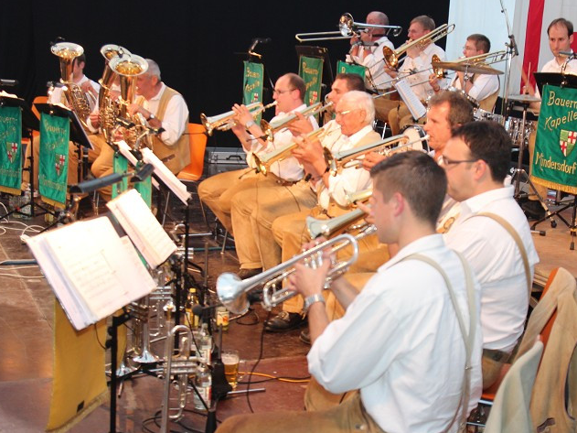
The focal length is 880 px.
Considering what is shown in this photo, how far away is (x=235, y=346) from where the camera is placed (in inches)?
229

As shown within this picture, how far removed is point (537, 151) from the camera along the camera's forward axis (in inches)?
299

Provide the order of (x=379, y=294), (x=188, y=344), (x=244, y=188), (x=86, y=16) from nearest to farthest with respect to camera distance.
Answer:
1. (x=379, y=294)
2. (x=188, y=344)
3. (x=244, y=188)
4. (x=86, y=16)

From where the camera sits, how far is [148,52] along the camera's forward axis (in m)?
12.9

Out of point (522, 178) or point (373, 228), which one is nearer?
point (373, 228)

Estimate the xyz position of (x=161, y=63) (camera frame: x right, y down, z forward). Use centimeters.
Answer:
(-184, -222, 1295)

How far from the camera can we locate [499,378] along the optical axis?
3851 mm

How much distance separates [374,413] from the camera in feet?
9.47

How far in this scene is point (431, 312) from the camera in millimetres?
2746

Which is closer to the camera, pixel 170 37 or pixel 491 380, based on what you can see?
pixel 491 380

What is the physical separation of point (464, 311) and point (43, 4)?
10568mm

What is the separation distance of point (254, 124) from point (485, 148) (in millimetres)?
3120

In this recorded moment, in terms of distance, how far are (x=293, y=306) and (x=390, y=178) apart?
10.7 ft

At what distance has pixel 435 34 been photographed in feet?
31.7

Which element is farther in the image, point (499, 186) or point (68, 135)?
point (68, 135)

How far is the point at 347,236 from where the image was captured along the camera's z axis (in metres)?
3.15

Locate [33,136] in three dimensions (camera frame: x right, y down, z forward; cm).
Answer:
(-260, -81, 921)

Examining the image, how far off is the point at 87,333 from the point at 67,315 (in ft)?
2.18

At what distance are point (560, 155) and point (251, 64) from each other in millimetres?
5346

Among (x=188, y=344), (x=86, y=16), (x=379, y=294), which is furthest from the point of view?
(x=86, y=16)

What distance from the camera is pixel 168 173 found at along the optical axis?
4.29 metres

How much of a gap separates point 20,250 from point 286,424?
550 centimetres

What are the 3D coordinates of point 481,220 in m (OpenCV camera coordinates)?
(0.83, 0.02, 3.72)
